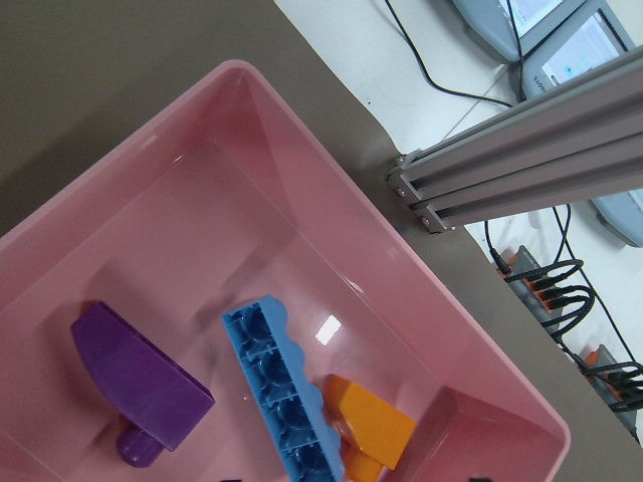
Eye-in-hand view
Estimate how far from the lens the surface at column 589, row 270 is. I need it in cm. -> 62.2 centimetres.
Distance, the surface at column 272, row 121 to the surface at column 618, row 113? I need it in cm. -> 17.4 centimetres.
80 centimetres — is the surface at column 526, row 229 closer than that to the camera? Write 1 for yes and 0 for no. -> 1
